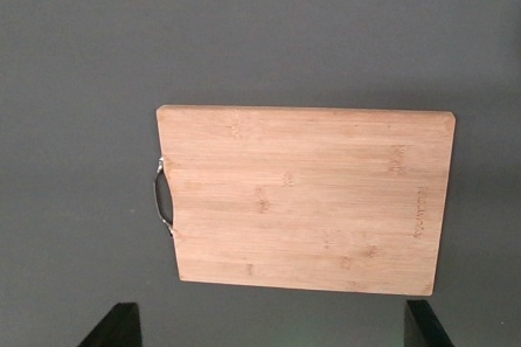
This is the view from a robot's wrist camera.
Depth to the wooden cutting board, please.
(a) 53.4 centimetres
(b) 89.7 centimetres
a

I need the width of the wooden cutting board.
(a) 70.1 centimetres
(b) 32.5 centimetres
b

